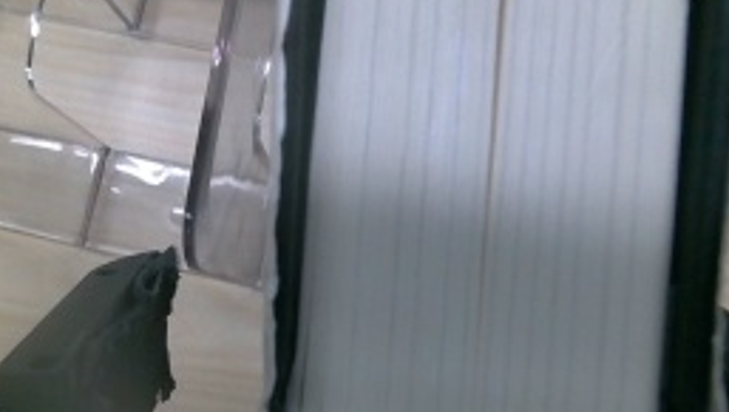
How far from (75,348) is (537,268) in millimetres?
59

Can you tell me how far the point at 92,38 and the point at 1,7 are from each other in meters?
0.05

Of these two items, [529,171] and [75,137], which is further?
[75,137]

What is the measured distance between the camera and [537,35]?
0.09 meters

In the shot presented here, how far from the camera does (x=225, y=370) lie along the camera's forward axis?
263mm

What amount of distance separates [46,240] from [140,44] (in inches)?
3.93

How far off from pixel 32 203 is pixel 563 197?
26.0 cm

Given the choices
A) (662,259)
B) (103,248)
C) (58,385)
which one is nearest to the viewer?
(58,385)

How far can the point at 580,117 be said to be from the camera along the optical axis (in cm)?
8.4

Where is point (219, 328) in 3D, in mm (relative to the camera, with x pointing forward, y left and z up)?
(265, 64, -54)

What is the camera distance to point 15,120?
278 mm

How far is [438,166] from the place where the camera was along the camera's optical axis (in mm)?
85

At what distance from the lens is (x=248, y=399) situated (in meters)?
0.26

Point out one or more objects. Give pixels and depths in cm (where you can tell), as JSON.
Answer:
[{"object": "book", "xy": [494, 200]}, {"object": "organizer", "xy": [66, 86], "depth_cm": 28.0}]

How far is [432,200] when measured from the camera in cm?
8.5

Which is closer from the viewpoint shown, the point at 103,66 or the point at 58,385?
the point at 58,385

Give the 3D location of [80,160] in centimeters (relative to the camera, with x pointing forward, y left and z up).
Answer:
(27.5, 13.0, 2.1)

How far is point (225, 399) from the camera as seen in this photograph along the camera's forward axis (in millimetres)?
261
